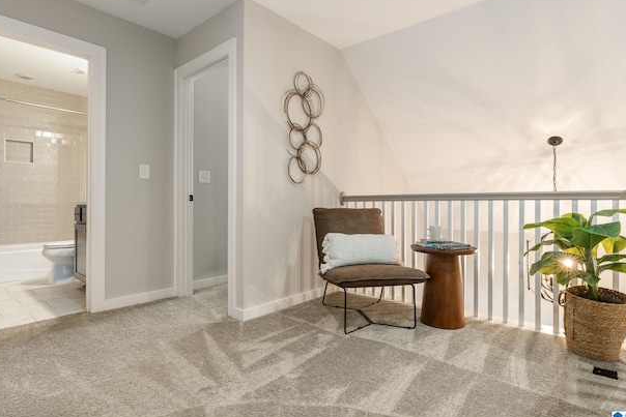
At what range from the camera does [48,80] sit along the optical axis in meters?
4.26

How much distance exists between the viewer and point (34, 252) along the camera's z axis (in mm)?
4244

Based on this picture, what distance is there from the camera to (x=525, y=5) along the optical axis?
2.51m

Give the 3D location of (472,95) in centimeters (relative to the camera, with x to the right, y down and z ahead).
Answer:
(153, -109, 329)

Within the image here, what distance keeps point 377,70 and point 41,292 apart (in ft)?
12.9

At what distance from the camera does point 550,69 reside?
279cm

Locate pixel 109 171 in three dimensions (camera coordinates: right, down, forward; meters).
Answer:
(-1.62, -0.30, 2.78)

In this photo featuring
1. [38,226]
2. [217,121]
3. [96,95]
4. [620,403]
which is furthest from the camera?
[38,226]

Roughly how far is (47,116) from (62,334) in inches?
145

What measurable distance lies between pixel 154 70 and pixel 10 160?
2.76 m

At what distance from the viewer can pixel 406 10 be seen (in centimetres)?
276

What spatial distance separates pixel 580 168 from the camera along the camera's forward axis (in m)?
3.35

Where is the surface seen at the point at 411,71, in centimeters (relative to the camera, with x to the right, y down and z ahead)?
(98, -135, 339)

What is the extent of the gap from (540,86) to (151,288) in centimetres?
379

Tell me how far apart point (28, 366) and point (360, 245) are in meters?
2.04

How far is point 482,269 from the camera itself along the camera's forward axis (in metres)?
4.54

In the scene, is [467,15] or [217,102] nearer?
[467,15]

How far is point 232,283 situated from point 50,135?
3856mm

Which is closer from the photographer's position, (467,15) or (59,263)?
(467,15)

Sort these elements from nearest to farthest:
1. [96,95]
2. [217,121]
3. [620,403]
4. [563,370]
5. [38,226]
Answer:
[620,403] → [563,370] → [96,95] → [217,121] → [38,226]

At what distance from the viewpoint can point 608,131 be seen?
2972 mm

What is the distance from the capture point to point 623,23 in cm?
237
